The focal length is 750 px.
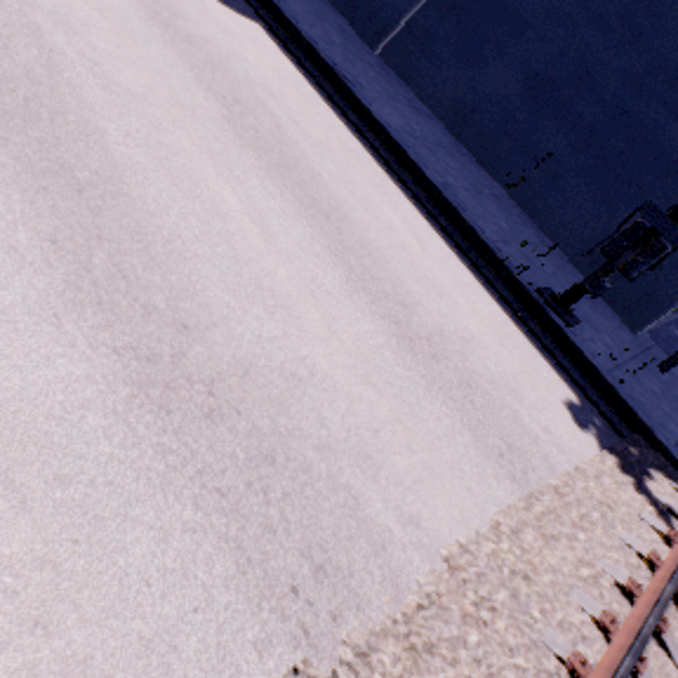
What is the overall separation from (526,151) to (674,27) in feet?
10.7

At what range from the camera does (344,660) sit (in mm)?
4228

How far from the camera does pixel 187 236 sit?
593 cm

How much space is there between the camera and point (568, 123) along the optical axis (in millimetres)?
15364

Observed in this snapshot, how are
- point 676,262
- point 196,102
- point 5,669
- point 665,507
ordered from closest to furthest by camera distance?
point 5,669 < point 196,102 < point 665,507 < point 676,262

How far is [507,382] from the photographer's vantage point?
910 cm

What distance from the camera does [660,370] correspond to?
1433 centimetres

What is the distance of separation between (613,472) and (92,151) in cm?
682

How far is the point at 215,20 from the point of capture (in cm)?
1071

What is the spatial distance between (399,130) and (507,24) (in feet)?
15.1

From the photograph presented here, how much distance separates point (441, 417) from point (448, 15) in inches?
469

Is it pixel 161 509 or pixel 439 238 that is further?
pixel 439 238

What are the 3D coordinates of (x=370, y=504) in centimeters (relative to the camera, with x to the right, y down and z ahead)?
(17, 111, 540)

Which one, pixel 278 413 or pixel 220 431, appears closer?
pixel 220 431

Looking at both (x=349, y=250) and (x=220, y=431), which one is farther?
(x=349, y=250)

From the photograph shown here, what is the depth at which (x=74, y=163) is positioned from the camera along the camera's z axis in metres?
5.39

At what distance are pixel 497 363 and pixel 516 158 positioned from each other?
785 centimetres

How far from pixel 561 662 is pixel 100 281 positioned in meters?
4.01

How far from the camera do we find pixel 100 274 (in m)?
4.77

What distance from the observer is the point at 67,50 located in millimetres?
6532

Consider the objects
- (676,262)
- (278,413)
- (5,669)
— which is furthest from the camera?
(676,262)

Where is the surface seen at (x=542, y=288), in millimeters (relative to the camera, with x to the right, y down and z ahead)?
(2921, -824, 11915)

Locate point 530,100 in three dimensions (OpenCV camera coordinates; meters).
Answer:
(3.73, -4.87, 15.63)
